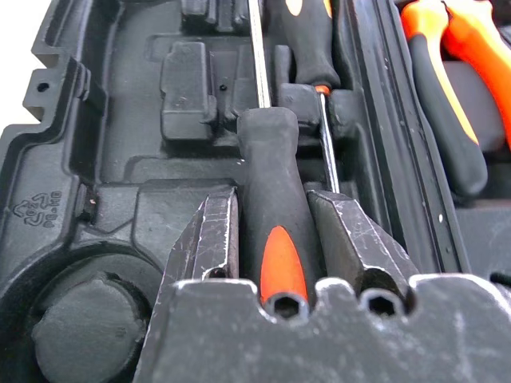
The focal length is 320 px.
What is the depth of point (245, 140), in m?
0.099
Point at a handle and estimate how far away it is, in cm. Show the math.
Position in the image: (274, 201)
Edge pixels: (242, 208), (307, 201)
Span in the image = √((307 - 242)² + (208 - 201)²) = 65 px
Physical span ≈ 1.9 cm
Depth = focal length × physical span / span in the image = 320 × 1.9 / 65 = 9.4 cm
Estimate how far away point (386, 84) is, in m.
0.129
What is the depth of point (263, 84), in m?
0.130
